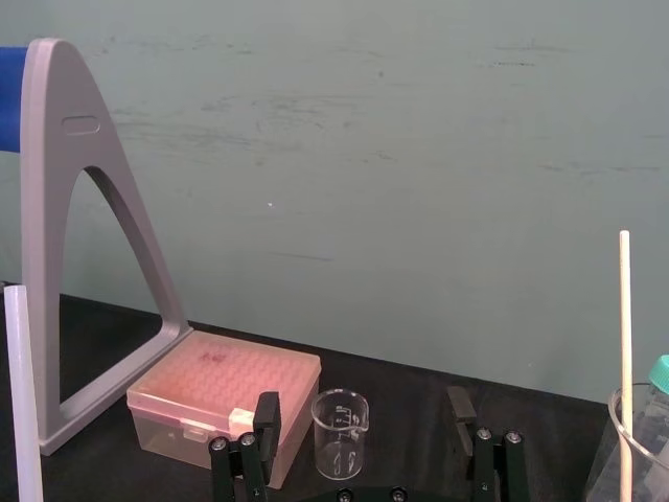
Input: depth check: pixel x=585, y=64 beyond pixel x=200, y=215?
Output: no
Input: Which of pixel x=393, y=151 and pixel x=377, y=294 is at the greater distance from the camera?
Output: pixel x=377, y=294
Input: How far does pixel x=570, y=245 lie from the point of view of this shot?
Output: 58.1 cm
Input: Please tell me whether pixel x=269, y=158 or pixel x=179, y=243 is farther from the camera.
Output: pixel x=179, y=243
